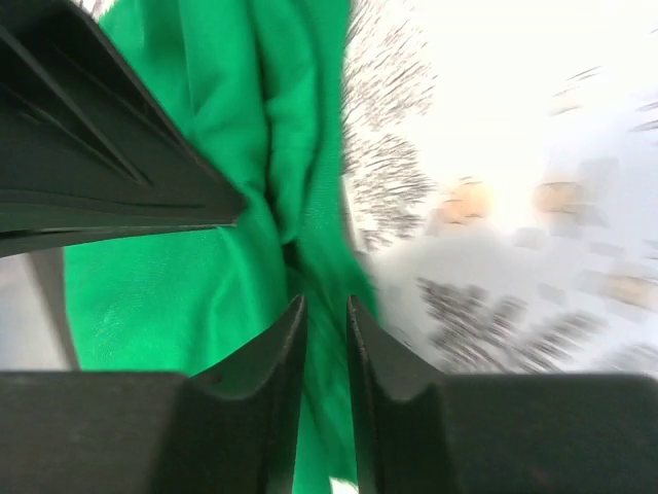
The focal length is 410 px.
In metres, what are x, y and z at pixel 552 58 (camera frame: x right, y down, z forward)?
(0.060, -0.052, 0.108)

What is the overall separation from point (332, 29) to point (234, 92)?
0.043 m

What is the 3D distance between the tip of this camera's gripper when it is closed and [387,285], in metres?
0.026

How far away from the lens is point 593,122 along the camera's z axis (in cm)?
10.6

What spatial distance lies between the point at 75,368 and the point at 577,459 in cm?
47.3

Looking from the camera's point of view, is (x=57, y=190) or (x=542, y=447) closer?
(x=542, y=447)

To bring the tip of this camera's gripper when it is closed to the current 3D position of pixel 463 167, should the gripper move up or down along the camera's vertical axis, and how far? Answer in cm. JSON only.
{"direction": "up", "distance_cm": 4.6}

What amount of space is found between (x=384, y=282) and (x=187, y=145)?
0.282 ft

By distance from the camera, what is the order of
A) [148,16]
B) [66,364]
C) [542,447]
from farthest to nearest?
1. [66,364]
2. [148,16]
3. [542,447]

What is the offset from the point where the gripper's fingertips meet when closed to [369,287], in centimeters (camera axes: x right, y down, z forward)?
(1.7, -0.5, 1.2)

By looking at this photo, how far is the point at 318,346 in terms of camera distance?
0.581 ft

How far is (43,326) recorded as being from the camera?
1.433ft

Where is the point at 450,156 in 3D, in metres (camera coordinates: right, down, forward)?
(0.039, -0.031, 0.130)

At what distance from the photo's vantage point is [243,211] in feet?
0.499

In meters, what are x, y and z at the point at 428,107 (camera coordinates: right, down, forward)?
(0.032, -0.047, 0.131)

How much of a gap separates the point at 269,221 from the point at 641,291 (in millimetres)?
121

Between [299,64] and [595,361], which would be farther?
[299,64]

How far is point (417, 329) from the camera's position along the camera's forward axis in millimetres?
153

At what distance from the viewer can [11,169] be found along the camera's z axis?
0.096m

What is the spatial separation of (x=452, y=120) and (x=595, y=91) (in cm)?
3.8

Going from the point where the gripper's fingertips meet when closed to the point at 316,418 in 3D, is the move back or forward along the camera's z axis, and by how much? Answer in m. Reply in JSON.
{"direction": "forward", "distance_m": 0.036}

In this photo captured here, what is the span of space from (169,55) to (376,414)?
0.188 meters

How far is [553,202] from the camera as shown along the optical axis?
0.379ft

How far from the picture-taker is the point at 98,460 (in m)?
0.030

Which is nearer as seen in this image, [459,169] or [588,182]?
[588,182]

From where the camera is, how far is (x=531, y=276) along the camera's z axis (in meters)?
0.124

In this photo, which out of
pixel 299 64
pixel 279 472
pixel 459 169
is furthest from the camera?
pixel 299 64
